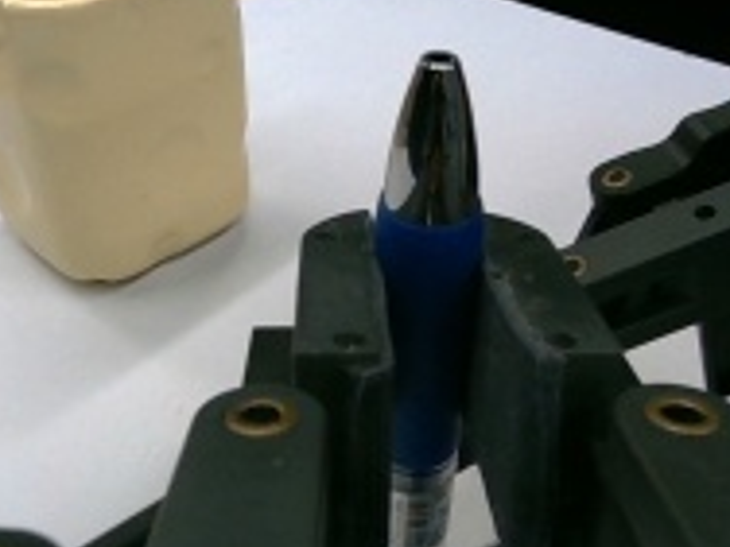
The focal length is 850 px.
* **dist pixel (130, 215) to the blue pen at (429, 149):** 22 centimeters.
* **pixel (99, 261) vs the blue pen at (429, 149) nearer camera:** The blue pen at (429, 149).
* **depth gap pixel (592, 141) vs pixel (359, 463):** 32 centimeters.
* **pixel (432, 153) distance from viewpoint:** 9 centimeters.
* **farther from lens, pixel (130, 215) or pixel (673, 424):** Pixel (130, 215).
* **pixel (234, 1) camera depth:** 28 centimeters.
